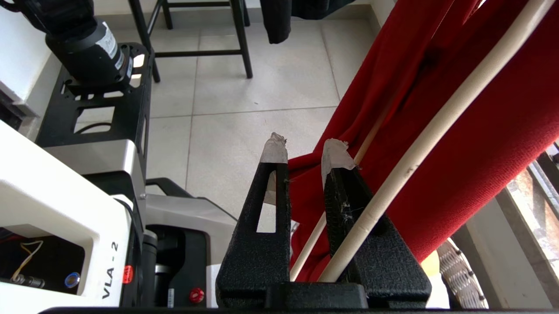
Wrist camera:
(1) How far into the scene is pixel [292, 135], counting from the camera?
1) 87.4 in
2) 43.8 in
Solution: 2
(2) How far back from pixel [13, 223] is pixel [22, 119] along the optical axis?
1) 33.7 in
2) 62.5 in
Solution: 1
(3) Depth estimate for pixel [109, 67], please.
1) 4.0 in
2) 37.7 in
3) 8.5 in
4) 17.9 in
Solution: 4
(4) Which is farther from the spot the photo was taken from, pixel [115, 82] or pixel [36, 291]?
1) pixel [115, 82]
2) pixel [36, 291]
Solution: 1
(5) Camera-to-pixel [277, 89] range?
1) 81.4 in
2) 29.4 in
3) 48.9 in
4) 17.6 in
Solution: 3
(6) Find the distance between pixel [109, 67] and pixel [292, 135].
1) 29.0 in
2) 42.8 in
3) 63.2 in
4) 93.3 in
Solution: 1
